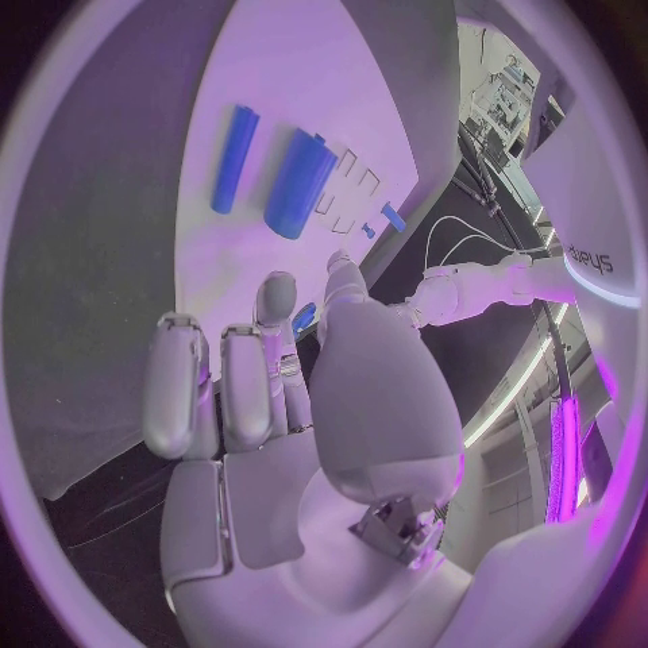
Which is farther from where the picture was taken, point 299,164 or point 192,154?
point 299,164

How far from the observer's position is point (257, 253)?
0.16 metres

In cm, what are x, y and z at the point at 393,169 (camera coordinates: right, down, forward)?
(10.9, -17.8, 21.3)

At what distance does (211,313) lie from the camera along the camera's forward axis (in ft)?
0.57

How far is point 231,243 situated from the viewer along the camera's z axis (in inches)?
5.26

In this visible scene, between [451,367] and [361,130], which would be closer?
[361,130]

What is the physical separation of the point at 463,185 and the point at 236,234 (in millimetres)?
851

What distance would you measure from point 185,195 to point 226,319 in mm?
134

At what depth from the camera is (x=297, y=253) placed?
0.21m

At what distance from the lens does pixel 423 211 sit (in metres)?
0.53

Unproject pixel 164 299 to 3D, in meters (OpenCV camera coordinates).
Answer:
(-0.126, -0.017, 0.118)

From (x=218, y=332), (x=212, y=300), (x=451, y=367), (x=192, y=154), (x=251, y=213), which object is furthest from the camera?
(x=451, y=367)

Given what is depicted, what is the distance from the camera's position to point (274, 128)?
87 mm

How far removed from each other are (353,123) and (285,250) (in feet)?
0.40

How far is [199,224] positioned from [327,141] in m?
0.11

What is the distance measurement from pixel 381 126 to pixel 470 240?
72.1 centimetres

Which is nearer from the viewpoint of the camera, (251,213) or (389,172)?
(251,213)

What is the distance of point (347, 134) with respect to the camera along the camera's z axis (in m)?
0.12

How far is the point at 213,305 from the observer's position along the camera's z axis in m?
0.17

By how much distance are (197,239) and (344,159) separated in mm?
134

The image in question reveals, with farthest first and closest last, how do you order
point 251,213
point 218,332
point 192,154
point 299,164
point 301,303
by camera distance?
point 301,303, point 218,332, point 251,213, point 299,164, point 192,154

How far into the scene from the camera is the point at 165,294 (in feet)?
0.38

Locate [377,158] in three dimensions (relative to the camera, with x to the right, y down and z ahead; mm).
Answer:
(69, -154, 172)
